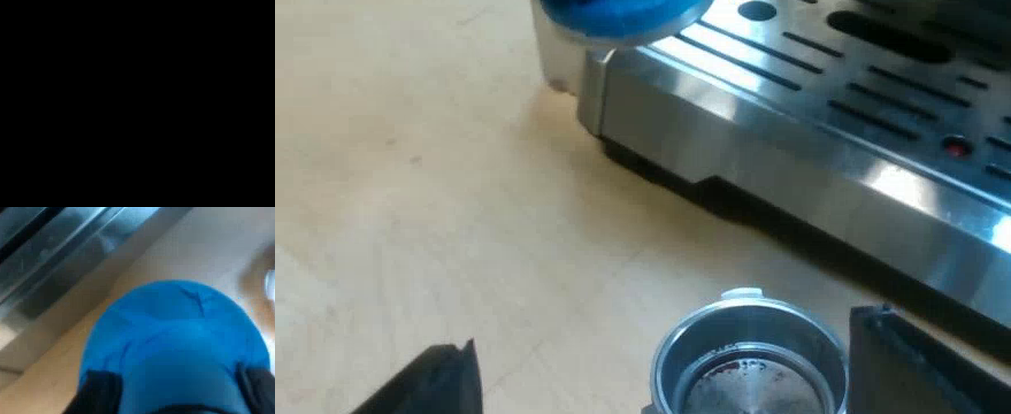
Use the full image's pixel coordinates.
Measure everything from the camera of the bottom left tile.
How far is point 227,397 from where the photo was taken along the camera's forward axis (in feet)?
0.293

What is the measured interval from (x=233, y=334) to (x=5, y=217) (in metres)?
0.123

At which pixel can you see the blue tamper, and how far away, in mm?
[171,335], 115 mm

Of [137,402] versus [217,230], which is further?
[217,230]

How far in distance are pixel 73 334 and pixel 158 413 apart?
0.186m

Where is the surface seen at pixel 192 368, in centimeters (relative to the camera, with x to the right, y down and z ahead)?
(1.1, 1.1, 10.0)

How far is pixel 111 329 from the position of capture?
0.408 feet

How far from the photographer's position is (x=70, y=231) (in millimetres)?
208

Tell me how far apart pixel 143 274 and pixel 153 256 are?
0.011 metres

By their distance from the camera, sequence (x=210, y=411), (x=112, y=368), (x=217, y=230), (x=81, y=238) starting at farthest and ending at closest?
1. (x=217, y=230)
2. (x=81, y=238)
3. (x=112, y=368)
4. (x=210, y=411)

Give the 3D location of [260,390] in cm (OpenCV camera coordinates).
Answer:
(2.5, 1.6, 10.2)

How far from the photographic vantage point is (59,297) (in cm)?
21.3

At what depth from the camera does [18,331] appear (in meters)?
0.213

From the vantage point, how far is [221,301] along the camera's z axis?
0.129m

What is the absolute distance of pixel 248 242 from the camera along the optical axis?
0.261 metres

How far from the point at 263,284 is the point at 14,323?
129mm

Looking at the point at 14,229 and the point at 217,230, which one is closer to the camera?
the point at 14,229

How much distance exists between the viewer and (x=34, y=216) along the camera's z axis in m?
0.209
